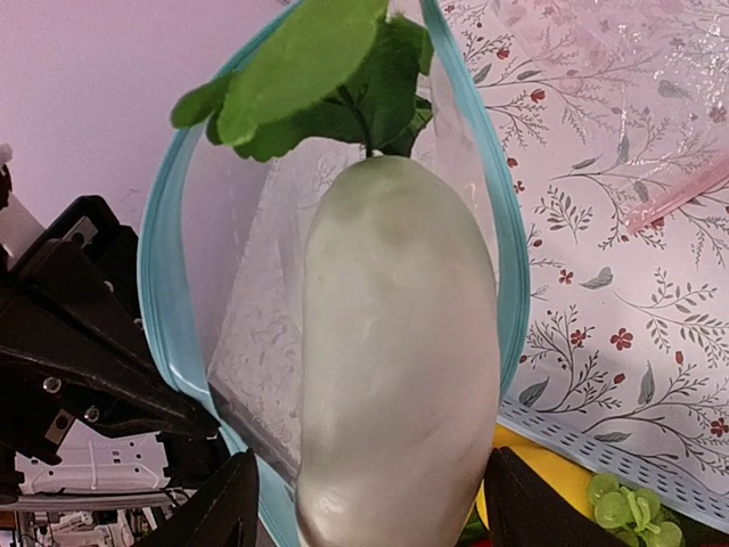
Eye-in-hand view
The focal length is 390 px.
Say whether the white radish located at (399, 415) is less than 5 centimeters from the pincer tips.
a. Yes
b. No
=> a
